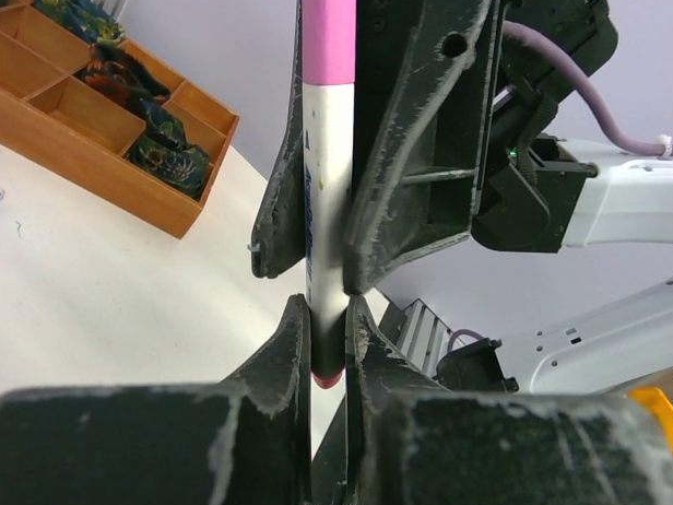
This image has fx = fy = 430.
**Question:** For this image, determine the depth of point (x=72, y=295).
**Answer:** Roughly 328 millimetres.

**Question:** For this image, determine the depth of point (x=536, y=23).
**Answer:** Roughly 198 millimetres.

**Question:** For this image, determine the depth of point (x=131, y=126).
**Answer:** Roughly 454 millimetres.

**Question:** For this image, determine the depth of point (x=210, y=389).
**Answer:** Roughly 36 millimetres.

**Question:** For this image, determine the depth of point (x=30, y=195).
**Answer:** Roughly 362 millimetres.

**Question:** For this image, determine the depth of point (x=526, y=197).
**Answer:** Roughly 230 millimetres.

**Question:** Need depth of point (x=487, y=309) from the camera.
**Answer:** Roughly 705 millimetres.

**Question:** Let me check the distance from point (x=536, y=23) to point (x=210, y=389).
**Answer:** Roughly 227 millimetres.

